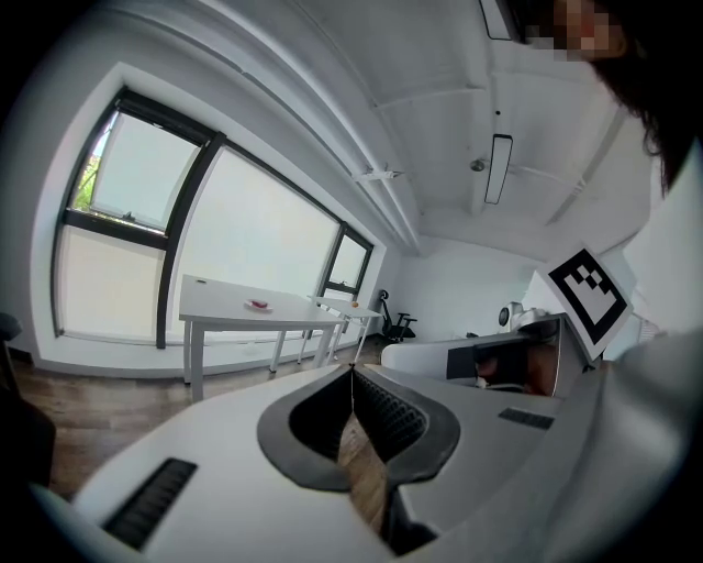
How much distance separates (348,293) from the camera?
2.571m

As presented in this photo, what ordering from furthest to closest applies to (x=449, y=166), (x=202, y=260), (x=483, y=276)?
(x=483, y=276) > (x=449, y=166) > (x=202, y=260)

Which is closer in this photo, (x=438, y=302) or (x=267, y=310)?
(x=267, y=310)

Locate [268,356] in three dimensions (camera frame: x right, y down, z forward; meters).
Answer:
(-0.804, 0.728, 1.435)

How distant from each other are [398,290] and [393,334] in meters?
0.873

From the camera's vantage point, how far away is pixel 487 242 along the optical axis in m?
2.388

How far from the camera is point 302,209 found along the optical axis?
1.539 metres

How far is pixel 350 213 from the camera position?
5.737 feet

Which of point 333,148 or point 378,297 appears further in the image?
point 378,297

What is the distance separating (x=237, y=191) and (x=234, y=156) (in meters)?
0.270

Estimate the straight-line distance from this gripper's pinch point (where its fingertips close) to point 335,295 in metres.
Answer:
2.257

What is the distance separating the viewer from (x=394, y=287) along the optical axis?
130.27 inches

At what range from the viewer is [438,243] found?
2939mm

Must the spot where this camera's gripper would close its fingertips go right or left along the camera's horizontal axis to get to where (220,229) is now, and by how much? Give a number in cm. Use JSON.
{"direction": "left", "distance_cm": 97.7}

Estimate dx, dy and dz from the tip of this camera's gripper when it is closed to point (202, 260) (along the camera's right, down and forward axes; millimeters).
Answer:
(-1090, -213, 855)

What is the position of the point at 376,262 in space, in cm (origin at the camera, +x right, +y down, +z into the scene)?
(40.8, -32.4, 270.0)

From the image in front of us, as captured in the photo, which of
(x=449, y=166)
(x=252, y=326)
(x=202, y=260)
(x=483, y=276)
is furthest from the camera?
(x=483, y=276)

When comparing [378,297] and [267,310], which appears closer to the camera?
[267,310]

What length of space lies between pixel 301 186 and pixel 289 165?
29.0 centimetres

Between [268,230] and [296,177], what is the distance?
0.515 meters

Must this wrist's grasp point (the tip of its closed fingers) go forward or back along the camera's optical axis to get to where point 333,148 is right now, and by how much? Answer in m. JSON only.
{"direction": "forward", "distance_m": 0.927}

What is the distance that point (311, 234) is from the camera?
1.734 m

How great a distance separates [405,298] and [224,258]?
2.963 metres

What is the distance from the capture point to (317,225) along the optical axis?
176.5cm

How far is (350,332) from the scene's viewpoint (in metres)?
2.813

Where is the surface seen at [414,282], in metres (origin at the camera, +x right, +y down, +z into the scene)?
(1.233, 0.003, 3.120)

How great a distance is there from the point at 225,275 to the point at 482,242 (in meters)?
3.609
